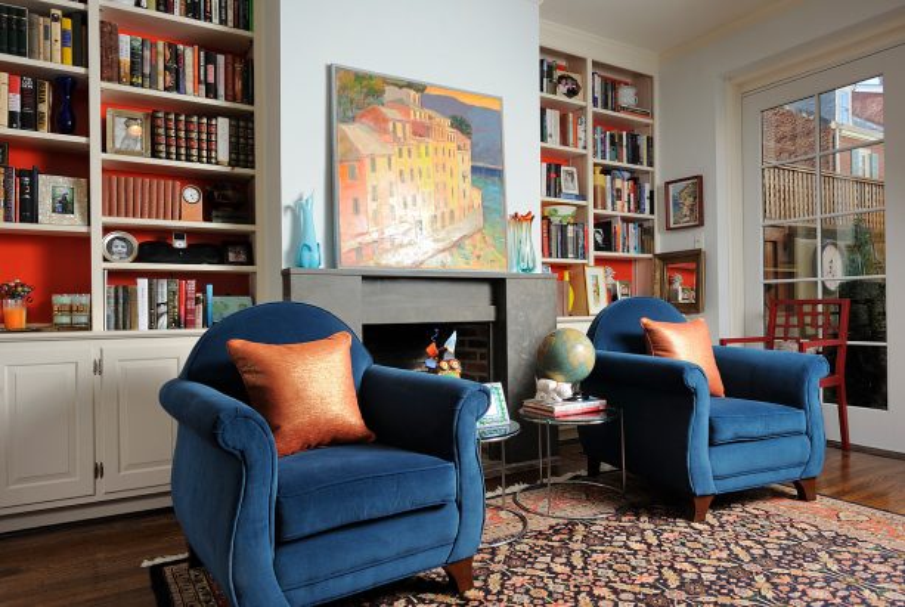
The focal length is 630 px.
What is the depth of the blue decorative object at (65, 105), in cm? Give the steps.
Endpoints: (65, 76), (65, 134)
Actual span ≈ 27.0 cm
Apparent span = 134 - 76 = 58 px
Depth = focal length × actual span / apparent span = 630 × 27.0 / 58 = 293.3 cm
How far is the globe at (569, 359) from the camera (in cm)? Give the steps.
Endpoints: (536, 356), (596, 355)
Actual span ≈ 26.9 cm
Apparent span = √((596 - 536)² + (356 - 355)²) = 60 px
Depth = focal length × actual span / apparent span = 630 × 26.9 / 60 = 282.4 cm
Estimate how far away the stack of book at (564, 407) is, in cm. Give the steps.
Endpoints: (521, 409), (606, 407)
Actual span ≈ 36.9 cm
Apparent span = √((606 - 521)² + (409 - 407)²) = 85 px
Depth = focal length × actual span / apparent span = 630 × 36.9 / 85 = 273.5 cm
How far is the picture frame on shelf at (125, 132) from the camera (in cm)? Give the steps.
Endpoints: (127, 110), (127, 155)
Actual span ≈ 21.9 cm
Apparent span = 155 - 110 = 45 px
Depth = focal length × actual span / apparent span = 630 × 21.9 / 45 = 306.6 cm
